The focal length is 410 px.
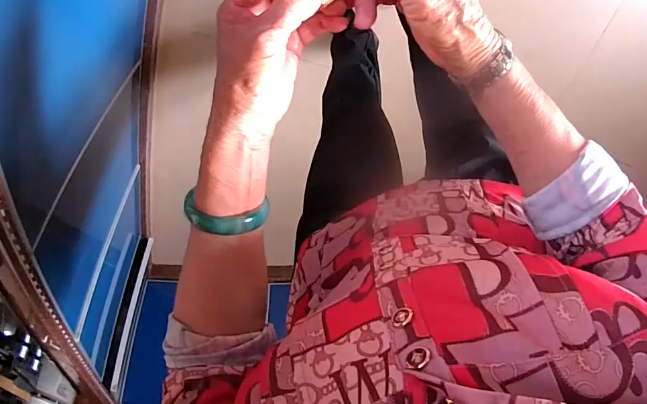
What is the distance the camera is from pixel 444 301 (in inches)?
8.35

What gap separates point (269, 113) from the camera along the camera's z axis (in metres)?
0.278

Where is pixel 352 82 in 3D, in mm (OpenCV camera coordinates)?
(55, -229, 770)

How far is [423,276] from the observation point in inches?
9.23

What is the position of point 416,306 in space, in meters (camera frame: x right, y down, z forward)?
(0.049, 0.057, 0.215)

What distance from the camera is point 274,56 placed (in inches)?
9.71

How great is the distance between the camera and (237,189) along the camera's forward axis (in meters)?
0.283

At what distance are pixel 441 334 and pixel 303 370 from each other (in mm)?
80

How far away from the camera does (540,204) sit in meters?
0.285

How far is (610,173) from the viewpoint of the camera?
0.825ft

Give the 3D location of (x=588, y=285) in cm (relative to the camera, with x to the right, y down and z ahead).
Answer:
(14.1, 5.0, 18.7)

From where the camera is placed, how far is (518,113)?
25.7cm

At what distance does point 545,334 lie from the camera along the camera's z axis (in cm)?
17.8
